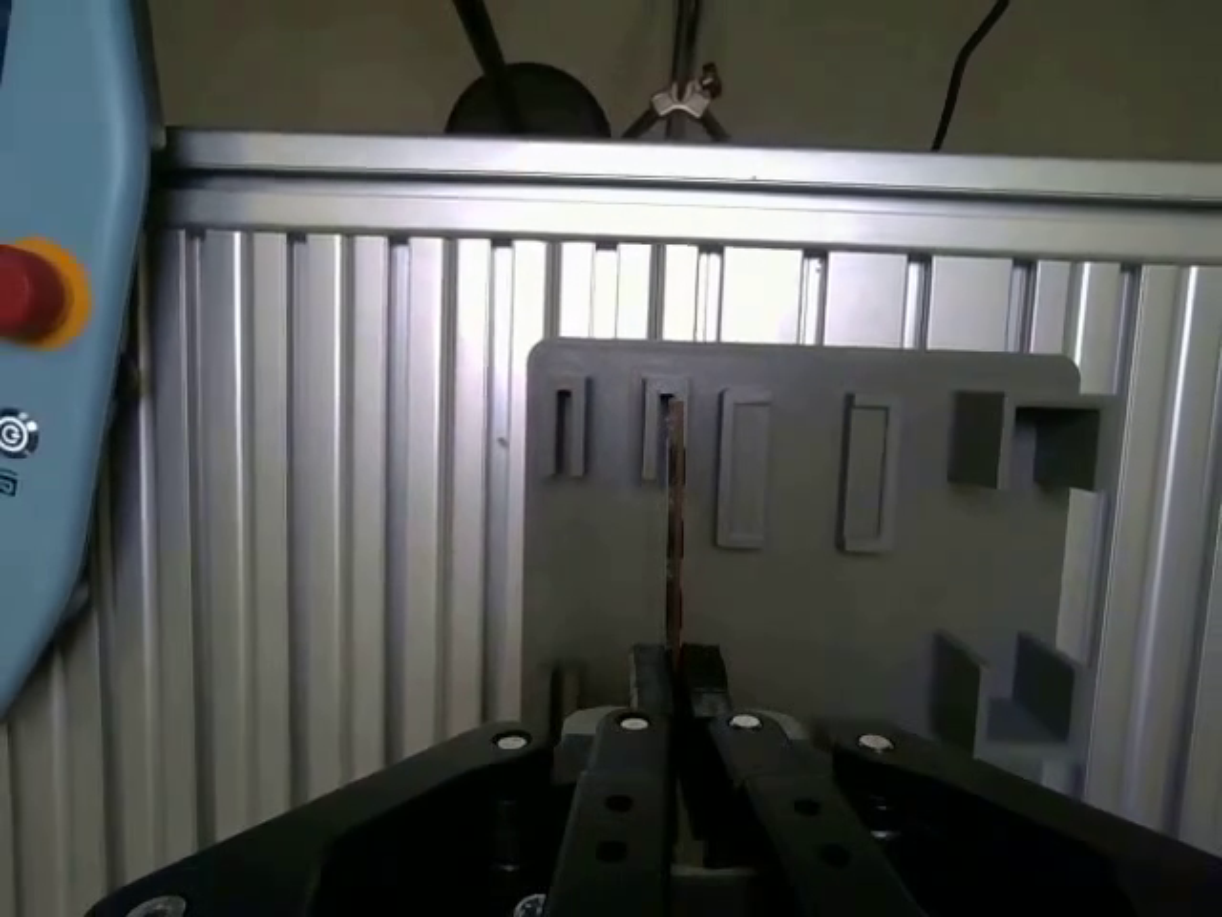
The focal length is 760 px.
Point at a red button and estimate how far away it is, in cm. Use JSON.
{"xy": [31, 287], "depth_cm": 23.5}
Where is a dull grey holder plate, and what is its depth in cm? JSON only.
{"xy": [881, 491], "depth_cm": 27.6}
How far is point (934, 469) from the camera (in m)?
0.28
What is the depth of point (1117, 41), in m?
1.09
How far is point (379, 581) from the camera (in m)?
0.30
